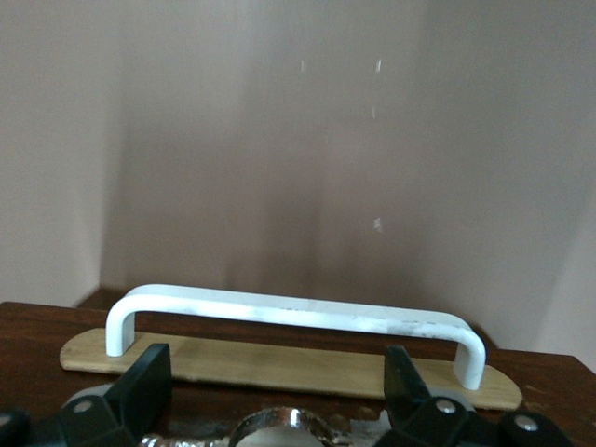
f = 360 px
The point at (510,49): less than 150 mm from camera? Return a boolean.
False
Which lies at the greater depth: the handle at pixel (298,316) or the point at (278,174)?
The point at (278,174) is the more distant one.
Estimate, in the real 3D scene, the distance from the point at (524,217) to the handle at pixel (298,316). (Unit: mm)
My estimate is 234 mm.
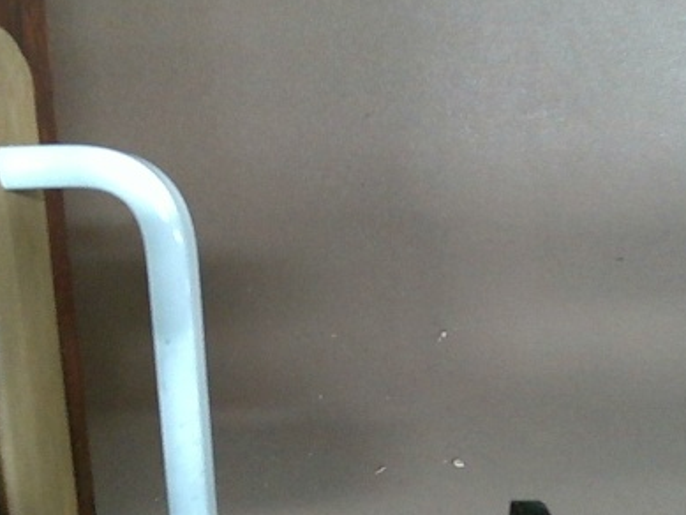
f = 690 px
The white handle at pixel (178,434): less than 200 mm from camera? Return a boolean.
True
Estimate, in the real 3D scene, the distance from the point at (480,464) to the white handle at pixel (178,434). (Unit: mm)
My estimate is 181 mm.
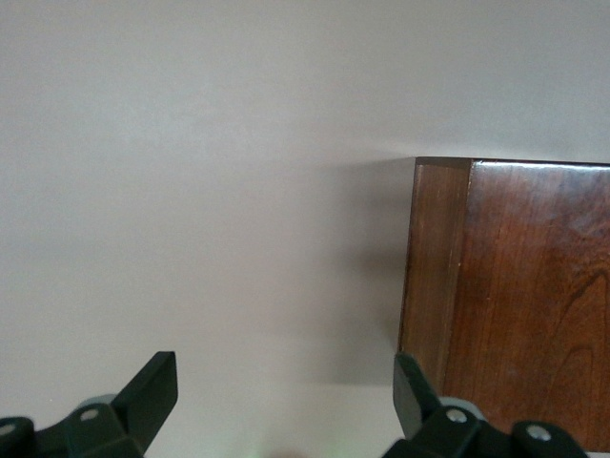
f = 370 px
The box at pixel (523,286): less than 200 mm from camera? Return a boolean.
False
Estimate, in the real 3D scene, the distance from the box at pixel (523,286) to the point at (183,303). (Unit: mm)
My estimate is 521 mm.
